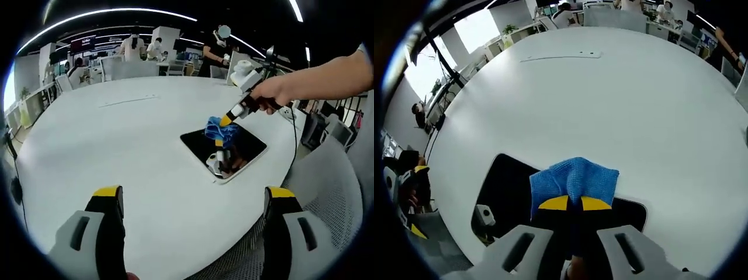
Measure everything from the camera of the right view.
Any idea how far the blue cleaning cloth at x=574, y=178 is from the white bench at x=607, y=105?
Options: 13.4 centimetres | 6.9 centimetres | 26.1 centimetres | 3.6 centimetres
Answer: 13.4 centimetres
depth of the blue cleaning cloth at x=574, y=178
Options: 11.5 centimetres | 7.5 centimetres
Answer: 11.5 centimetres
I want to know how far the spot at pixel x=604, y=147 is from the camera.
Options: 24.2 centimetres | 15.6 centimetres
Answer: 15.6 centimetres
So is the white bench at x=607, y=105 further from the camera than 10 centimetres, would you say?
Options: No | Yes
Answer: Yes
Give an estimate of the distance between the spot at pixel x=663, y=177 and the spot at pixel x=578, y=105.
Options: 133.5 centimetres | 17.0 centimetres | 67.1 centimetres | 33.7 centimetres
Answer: 17.0 centimetres
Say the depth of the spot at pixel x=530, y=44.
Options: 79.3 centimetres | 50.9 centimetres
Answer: 50.9 centimetres
